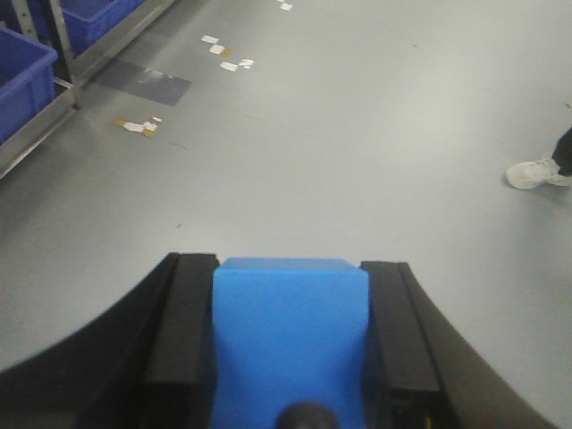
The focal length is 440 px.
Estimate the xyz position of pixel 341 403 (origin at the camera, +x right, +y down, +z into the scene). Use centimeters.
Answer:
(1.5, 4.7, 10.2)

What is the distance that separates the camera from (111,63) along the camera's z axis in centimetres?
165.9

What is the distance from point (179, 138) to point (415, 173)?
76.5cm

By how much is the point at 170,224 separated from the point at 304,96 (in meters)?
0.693

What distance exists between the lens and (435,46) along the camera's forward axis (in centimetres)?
171.3

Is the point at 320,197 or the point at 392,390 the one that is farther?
the point at 320,197

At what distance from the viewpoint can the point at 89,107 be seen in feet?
5.051

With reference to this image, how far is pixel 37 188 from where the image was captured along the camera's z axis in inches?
52.73

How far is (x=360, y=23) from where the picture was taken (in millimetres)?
1812

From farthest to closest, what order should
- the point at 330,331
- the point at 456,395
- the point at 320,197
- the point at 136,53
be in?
the point at 136,53, the point at 320,197, the point at 330,331, the point at 456,395

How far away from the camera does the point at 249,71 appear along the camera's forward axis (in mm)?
1721

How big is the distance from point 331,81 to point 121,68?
0.782 m

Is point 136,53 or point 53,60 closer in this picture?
point 53,60

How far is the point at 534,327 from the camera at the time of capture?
3.993 feet

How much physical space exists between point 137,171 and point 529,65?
1560 mm

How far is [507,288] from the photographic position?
1.265m

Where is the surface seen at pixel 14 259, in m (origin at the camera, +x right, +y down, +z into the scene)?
(-0.694, 0.171, 1.200)

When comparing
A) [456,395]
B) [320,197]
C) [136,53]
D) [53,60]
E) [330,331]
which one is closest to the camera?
[456,395]

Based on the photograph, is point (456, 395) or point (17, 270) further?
point (17, 270)

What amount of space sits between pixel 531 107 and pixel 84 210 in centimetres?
159.8

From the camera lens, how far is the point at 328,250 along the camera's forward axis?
47.50 inches

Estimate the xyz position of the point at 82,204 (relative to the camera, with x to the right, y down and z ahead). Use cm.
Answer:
(-56.3, 2.6, 131.2)
